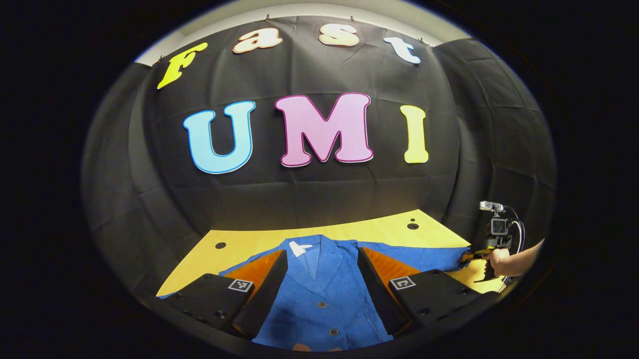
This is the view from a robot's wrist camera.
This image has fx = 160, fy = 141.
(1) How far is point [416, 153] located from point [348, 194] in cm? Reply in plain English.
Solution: Point [416, 153] and point [348, 194] sit about 18.7 centimeters from each other.
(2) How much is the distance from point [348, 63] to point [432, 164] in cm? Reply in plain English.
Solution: Going straight from point [348, 63] to point [432, 164] covers 32.1 centimeters.
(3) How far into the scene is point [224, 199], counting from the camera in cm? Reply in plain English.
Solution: From the lens, point [224, 199] is about 24.8 centimeters away.
